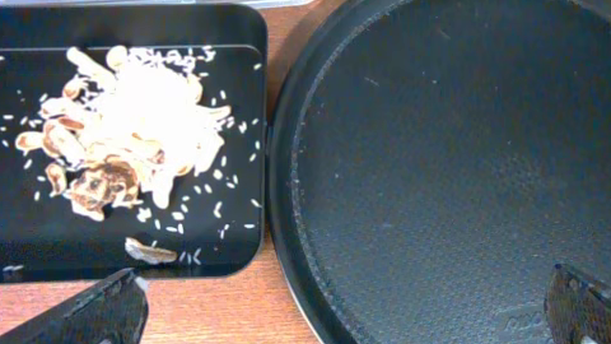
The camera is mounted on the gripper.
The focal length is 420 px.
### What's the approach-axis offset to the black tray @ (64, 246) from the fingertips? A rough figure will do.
14 centimetres

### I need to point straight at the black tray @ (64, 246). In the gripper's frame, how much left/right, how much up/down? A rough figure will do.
19 centimetres to the left, 11 centimetres down

